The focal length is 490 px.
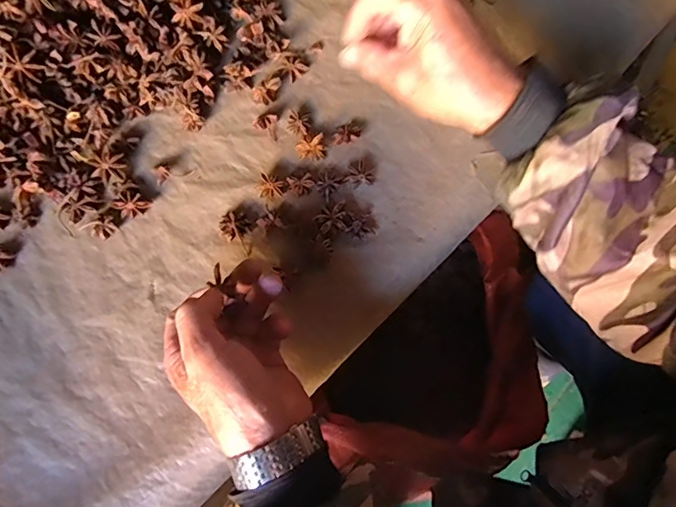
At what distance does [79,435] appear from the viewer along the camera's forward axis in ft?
1.186

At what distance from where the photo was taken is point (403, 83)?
0.337 metres

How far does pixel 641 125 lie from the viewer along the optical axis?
3.614ft

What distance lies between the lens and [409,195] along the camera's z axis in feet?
1.390

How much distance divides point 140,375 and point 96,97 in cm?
23.9

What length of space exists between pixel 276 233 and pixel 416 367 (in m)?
0.286

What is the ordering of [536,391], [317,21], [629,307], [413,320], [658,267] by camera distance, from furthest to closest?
[413,320] > [536,391] > [317,21] > [629,307] > [658,267]

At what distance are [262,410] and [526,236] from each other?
25.7 cm

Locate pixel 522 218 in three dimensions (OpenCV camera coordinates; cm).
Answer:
(14.4, -2.7, 38.2)

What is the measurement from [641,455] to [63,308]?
1.488 feet

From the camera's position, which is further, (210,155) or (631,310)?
(210,155)

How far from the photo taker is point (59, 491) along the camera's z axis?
0.351 meters

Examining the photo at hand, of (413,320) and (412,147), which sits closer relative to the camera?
(412,147)

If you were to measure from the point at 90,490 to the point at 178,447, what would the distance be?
6.7cm

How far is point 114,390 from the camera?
0.373 metres

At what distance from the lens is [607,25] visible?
493mm

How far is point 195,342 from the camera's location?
28.2 cm

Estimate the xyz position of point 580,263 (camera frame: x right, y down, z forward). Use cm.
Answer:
(17.0, 0.8, 34.3)

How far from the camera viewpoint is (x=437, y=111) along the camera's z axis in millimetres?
340

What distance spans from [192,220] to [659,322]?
0.379 m

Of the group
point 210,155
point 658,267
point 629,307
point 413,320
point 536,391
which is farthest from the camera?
point 413,320

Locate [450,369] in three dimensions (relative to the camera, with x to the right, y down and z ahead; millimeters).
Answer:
(140, 145, 606)

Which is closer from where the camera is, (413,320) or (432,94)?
(432,94)
